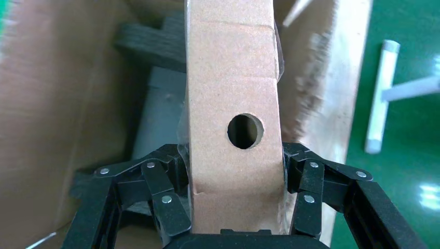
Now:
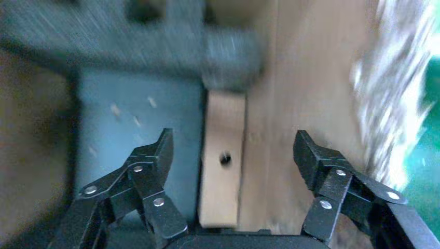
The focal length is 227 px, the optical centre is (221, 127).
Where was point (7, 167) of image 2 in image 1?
[92, 109]
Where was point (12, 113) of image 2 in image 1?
[100, 77]
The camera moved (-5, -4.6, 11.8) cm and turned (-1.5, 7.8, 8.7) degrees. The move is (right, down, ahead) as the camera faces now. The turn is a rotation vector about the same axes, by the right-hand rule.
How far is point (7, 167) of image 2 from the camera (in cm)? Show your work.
Match in image 1: (92, 109)
Lens distortion: small
Without the rotation = (92, 109) rotated by (1.5, -7.8, -8.7) degrees = (45, 125)
Disparity in y = 125 - 167 = -42 px
Pixels from centre = 125 - 127 = -2 px
Depth = (focal length * move down - pixels from centre * move ahead) / disparity = (227 * (-4.6) - (-2) * 11.8) / (-42) = (-1044.2 - (-23.6)) / (-42) = -1020.6 / (-42) = 24.3 cm
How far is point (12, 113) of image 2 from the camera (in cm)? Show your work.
Match in image 1: (100, 77)
Lens distortion: small
Without the rotation = (100, 77) rotated by (1.5, -7.8, -8.7) degrees = (49, 89)
Disparity in x = 49 - 12 = 37 px
Pixels from centre = 49 - 221 = -172 px
Depth = (focal length * move right - pixels from centre * move ahead) / disparity = (227 * (-5) - (-172) * 11.8) / 37 = (-1135 - (-2029.6)) / 37 = 894.6 / 37 = 24.2 cm
